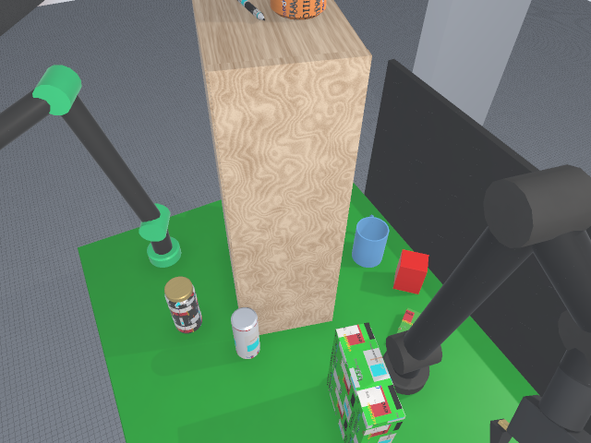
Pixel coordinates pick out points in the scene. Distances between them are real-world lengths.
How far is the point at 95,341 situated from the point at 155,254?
3.528 ft

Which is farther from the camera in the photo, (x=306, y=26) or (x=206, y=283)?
(x=206, y=283)

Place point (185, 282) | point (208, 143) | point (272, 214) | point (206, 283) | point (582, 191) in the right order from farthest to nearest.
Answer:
point (208, 143), point (206, 283), point (185, 282), point (272, 214), point (582, 191)

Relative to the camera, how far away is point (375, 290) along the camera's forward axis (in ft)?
3.64

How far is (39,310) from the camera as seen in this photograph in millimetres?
2060

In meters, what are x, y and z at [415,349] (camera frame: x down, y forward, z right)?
(0.233, 0.823, 0.217)

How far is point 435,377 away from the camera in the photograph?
965mm

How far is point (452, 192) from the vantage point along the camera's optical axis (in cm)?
121.0

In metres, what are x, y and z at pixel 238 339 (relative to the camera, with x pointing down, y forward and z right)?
(0.239, 0.920, -0.115)

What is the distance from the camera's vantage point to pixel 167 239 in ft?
3.63

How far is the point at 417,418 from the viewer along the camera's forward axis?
2.974ft

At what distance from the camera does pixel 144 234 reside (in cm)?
105.7

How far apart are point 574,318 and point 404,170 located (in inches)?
33.62

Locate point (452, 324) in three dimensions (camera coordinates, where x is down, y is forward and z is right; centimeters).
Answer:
(15.9, 69.9, 24.3)

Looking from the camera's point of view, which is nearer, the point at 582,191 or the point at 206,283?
the point at 582,191

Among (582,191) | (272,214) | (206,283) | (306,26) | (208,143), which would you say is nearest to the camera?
(582,191)

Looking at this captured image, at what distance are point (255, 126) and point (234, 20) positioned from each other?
0.513 feet

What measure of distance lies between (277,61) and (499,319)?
3.221 ft

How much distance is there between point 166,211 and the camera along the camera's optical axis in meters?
1.08

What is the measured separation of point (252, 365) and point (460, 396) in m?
0.44

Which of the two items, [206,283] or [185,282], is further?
[206,283]

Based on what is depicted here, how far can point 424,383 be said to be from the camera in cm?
92.3

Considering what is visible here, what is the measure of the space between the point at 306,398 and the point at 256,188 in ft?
1.59
